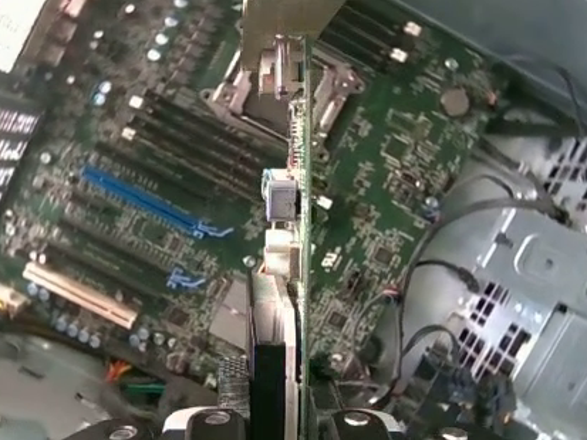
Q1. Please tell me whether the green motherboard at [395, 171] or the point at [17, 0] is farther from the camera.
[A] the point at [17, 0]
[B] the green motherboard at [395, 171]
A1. B

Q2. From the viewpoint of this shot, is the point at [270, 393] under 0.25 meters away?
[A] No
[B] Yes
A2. B

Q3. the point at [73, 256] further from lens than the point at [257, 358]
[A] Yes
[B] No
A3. A

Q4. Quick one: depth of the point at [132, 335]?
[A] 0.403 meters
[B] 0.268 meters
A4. A

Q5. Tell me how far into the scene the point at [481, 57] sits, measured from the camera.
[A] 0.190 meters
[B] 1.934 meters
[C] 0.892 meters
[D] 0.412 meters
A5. D

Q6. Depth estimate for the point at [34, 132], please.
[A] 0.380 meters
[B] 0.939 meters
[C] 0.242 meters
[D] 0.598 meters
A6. A

